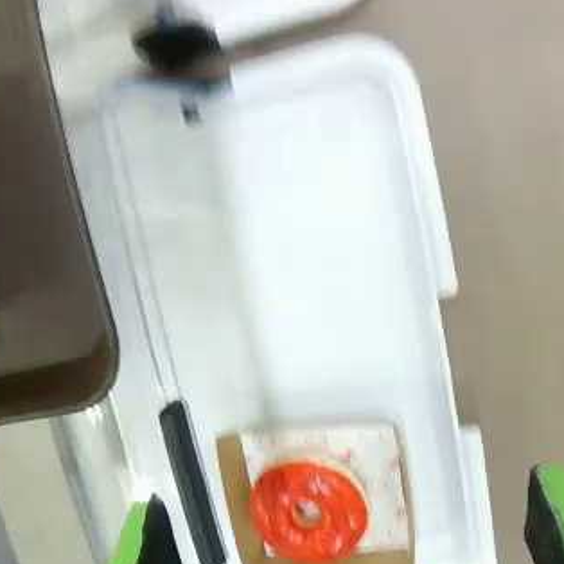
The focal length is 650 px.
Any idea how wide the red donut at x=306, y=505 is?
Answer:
about 9.0 centimetres
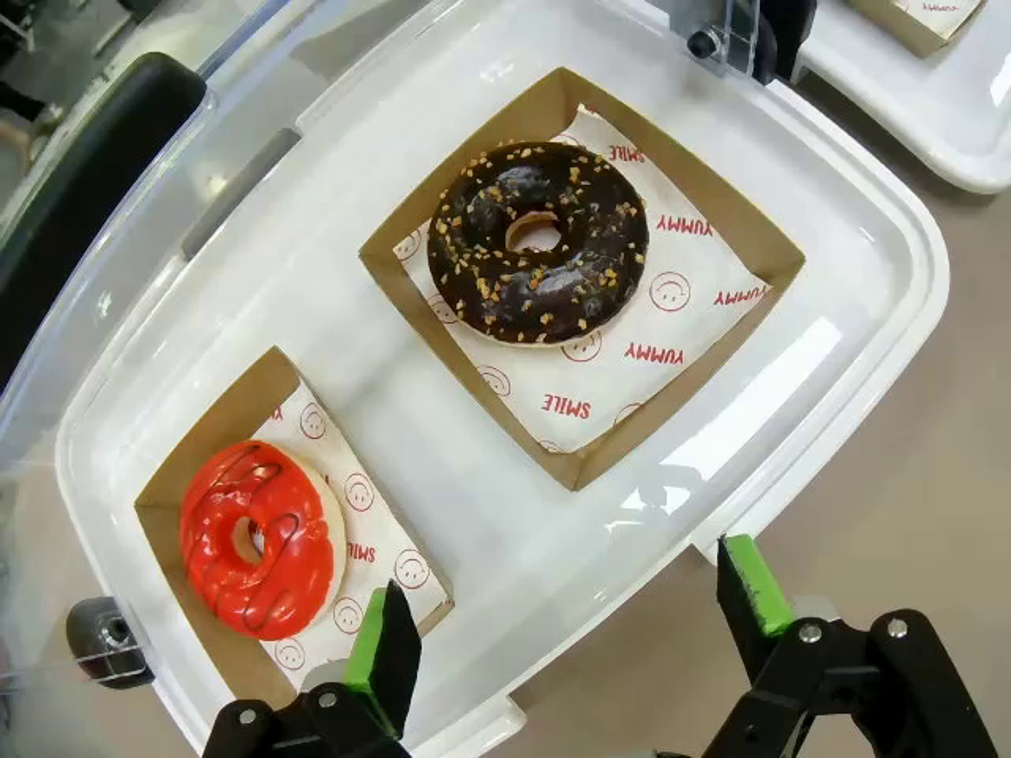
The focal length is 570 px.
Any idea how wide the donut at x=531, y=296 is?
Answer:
about 9.0 centimetres
